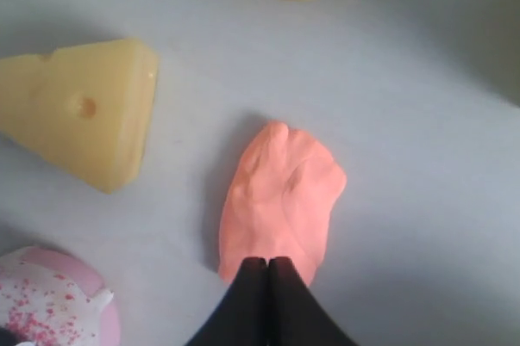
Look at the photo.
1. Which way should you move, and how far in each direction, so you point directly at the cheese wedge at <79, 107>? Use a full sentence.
To point right at the cheese wedge at <79, 107>, I need to shift 0.065 m left and 0.042 m up.
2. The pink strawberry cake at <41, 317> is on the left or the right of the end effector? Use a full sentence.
From the hand's current position, the pink strawberry cake at <41, 317> is to the left.
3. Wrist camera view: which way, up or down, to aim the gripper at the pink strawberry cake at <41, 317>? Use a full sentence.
Judging by the wrist camera, the tool tip reaches alignment with the pink strawberry cake at <41, 317> by moving down.
